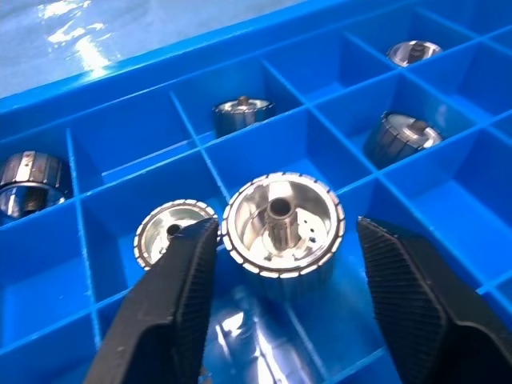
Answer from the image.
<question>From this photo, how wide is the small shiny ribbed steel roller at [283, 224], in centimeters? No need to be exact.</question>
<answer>4</answer>
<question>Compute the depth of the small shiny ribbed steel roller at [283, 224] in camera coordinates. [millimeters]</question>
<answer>100</answer>
